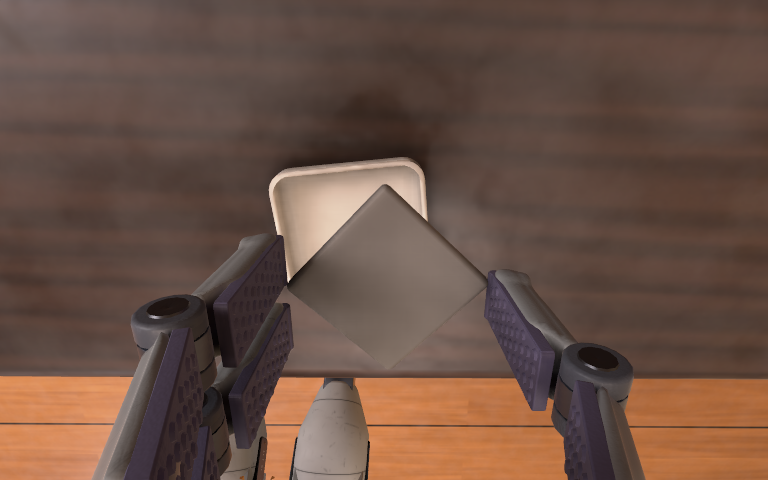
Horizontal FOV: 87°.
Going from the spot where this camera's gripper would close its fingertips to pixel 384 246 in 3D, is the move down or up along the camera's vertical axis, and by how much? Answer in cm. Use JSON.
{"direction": "up", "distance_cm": 2.2}

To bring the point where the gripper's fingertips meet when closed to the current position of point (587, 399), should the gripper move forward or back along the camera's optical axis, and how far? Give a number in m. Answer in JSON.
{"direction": "back", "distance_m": 0.048}

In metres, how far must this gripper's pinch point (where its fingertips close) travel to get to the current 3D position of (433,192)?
0.096

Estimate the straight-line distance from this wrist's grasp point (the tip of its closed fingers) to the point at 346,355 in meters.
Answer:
0.127

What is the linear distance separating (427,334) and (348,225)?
0.159 feet

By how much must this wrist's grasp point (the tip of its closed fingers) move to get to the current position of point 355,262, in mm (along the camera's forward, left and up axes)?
(4, 11, 17)

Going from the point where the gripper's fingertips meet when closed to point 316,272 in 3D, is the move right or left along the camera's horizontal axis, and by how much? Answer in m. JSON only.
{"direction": "left", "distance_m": 0.024}

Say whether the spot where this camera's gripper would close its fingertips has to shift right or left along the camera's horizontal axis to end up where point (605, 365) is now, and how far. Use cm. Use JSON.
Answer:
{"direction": "right", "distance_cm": 4.8}

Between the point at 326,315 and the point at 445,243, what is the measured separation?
48 millimetres

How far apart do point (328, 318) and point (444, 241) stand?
4.8 centimetres

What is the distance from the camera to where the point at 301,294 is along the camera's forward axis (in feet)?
0.456

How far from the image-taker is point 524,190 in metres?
0.209

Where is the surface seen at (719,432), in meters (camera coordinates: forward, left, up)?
(1.282, -1.056, -0.606)

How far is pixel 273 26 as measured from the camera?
182 millimetres

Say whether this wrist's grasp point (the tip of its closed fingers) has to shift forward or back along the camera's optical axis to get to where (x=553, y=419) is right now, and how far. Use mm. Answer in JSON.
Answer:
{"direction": "back", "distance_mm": 31}

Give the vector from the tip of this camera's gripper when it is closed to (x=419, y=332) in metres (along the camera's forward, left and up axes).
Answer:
(0.013, -0.011, -0.009)

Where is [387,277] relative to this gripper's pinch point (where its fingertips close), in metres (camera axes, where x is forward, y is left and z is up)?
(0.006, 0.000, 0.012)

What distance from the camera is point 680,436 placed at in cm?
128.9

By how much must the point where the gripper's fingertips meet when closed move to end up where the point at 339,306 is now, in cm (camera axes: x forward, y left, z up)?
(1.0, 1.6, 0.1)

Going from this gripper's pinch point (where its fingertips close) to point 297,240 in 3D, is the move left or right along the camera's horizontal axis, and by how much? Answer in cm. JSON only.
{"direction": "left", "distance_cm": 4.7}
